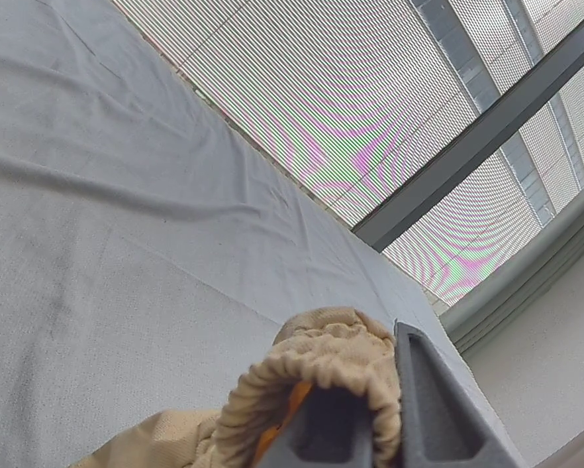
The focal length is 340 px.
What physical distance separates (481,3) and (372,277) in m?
1.138

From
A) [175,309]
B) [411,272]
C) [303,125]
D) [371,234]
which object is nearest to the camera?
[175,309]

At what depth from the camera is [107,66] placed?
0.607 m

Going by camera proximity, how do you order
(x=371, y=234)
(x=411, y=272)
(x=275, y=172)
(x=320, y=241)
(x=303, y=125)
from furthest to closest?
(x=411, y=272) → (x=371, y=234) → (x=303, y=125) → (x=275, y=172) → (x=320, y=241)

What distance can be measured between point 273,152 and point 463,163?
77.8 cm

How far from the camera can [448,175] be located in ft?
4.277

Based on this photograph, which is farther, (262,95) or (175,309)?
(262,95)

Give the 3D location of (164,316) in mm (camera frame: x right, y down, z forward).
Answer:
(-145, 96, 399)

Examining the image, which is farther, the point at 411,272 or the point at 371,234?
the point at 411,272

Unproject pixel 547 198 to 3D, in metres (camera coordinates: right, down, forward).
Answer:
(1.373, -0.134, 1.536)

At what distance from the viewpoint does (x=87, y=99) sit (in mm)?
501

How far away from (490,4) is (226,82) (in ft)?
3.566

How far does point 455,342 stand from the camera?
1.806m

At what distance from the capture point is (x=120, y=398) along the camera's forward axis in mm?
296

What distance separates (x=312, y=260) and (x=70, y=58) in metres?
0.648

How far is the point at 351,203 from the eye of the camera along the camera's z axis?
146.9cm

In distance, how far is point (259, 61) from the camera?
1.059 metres

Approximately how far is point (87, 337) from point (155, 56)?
809 mm

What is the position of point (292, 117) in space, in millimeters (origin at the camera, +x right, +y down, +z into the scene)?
(-9, -414, 1194)

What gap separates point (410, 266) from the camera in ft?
5.252

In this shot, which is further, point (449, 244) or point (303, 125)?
point (449, 244)

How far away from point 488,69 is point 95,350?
1540mm

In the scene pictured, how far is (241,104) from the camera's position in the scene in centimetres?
113.9
